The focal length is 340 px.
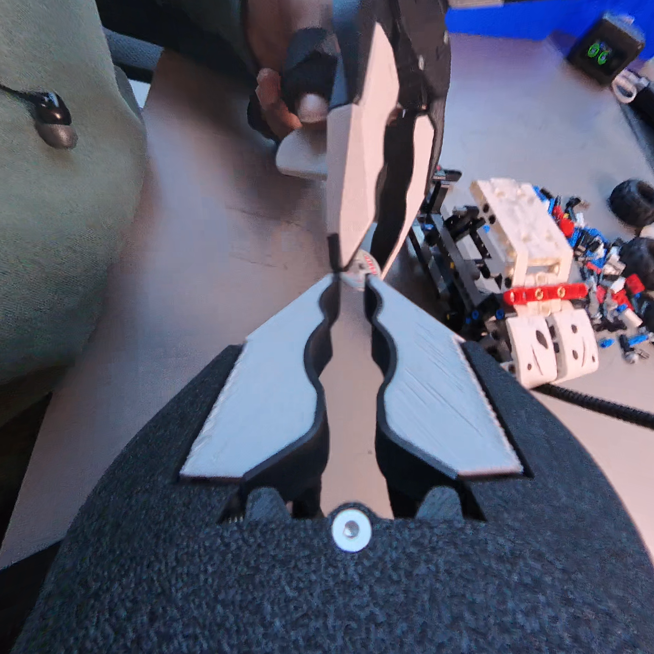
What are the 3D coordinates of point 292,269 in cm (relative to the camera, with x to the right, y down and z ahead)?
(-2.1, -3.9, 22.8)

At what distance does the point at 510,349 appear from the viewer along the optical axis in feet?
0.57

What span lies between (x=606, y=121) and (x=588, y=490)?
1.934ft

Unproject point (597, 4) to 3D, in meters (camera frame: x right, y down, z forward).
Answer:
(0.407, -0.485, 0.455)

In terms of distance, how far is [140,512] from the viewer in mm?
62

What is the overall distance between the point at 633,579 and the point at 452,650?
3.0 cm

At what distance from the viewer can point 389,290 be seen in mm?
119

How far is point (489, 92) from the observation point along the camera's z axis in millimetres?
373

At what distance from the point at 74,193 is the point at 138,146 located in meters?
0.06

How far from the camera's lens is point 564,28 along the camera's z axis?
48.8 centimetres

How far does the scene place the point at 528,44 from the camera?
1.466 ft

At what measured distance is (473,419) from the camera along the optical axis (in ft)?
0.24

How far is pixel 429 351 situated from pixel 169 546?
0.222ft

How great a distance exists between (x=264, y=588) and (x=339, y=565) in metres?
0.01

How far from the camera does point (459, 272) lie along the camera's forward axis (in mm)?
203

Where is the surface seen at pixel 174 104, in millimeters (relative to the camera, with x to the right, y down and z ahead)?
(-109, -164, 252)

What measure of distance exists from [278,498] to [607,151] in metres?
0.56

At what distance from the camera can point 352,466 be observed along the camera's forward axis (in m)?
0.19
